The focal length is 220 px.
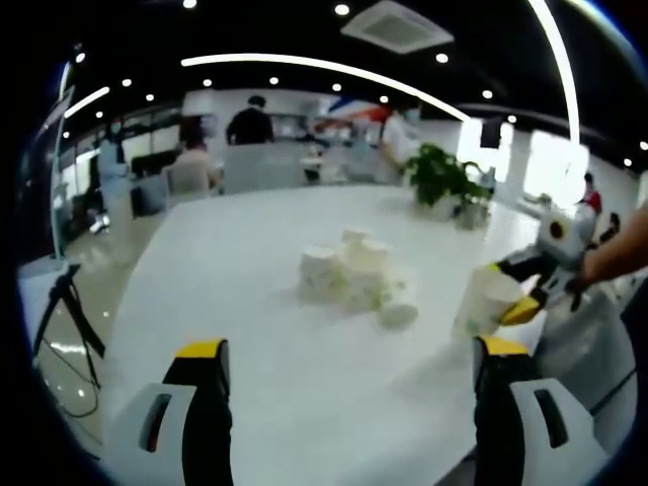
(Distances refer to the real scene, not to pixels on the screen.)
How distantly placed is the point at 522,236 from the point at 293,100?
16.984ft

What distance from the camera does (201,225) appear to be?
0.60 meters

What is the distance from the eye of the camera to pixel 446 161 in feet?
2.45

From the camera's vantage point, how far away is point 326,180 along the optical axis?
2729 mm

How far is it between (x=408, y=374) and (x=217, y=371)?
237 mm

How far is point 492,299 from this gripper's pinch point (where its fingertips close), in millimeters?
148

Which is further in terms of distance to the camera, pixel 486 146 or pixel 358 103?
pixel 358 103

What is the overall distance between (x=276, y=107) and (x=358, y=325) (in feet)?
17.14

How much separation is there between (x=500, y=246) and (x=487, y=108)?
4.87 meters

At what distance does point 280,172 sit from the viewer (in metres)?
1.10

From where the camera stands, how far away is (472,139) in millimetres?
4520

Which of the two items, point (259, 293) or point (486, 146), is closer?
point (259, 293)

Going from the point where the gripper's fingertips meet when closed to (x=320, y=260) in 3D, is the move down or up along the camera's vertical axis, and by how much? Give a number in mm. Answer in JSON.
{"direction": "up", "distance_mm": 33}

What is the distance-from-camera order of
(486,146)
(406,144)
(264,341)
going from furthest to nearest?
(486,146) > (406,144) > (264,341)

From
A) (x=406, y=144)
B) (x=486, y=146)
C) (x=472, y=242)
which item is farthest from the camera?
(x=486, y=146)

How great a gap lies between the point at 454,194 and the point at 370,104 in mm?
5566

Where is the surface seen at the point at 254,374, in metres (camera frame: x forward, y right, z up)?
(0.214, -0.110, -0.152)

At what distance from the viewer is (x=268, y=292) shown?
35.9cm

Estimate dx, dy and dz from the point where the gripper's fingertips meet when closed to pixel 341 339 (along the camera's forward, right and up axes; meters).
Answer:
(0.160, -0.001, -0.076)

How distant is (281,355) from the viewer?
0.25 m

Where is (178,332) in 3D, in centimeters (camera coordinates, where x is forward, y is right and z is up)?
(23.7, -25.2, -12.7)

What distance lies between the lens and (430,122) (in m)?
5.29

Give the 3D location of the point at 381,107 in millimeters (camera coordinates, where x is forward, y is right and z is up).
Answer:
(5059, 1025, 3956)

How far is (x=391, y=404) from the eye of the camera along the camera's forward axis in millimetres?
195

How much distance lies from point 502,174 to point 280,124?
215.88 inches

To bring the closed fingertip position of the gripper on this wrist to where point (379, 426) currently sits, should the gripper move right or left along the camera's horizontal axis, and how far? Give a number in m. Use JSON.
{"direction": "right", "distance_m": 0.039}

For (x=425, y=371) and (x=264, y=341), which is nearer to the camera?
(x=425, y=371)
